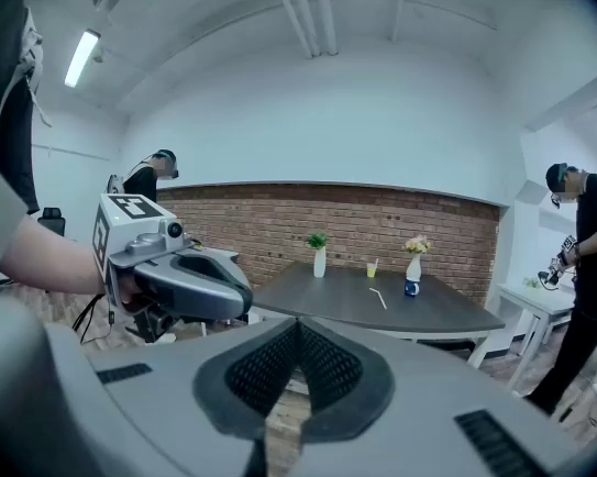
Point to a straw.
(x=380, y=298)
